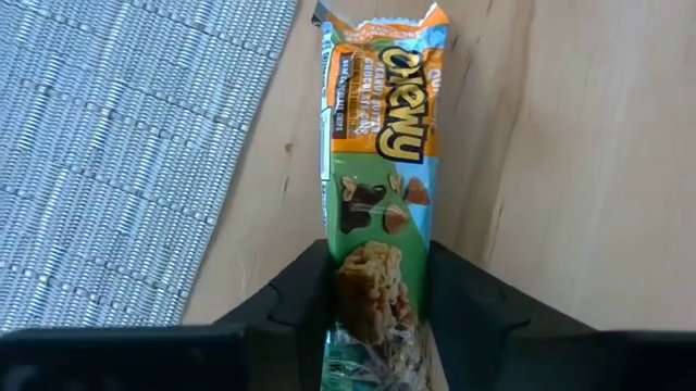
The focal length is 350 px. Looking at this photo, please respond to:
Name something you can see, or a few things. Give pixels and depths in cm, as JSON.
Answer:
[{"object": "grey woven mat", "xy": [109, 163], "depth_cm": 9.3}]

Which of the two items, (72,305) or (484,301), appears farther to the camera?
(72,305)

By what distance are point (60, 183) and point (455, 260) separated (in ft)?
0.35

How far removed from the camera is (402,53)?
0.09 meters

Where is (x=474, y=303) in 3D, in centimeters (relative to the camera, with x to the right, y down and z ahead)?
(2.5, 2.1, 7.2)

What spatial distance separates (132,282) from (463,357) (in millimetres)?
86

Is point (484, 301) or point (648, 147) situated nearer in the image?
point (484, 301)

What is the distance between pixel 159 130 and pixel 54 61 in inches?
1.31

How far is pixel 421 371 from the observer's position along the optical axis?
0.284 feet

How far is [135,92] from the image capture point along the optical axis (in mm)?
93

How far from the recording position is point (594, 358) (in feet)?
0.14

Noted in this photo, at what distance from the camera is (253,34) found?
3.64 inches

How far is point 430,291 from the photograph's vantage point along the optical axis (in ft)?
0.30

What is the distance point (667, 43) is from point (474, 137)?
0.06 meters

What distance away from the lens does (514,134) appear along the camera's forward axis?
9.3cm

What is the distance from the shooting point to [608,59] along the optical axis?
9.3 cm

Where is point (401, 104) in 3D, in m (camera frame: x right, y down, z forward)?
(0.012, -0.022, 0.084)
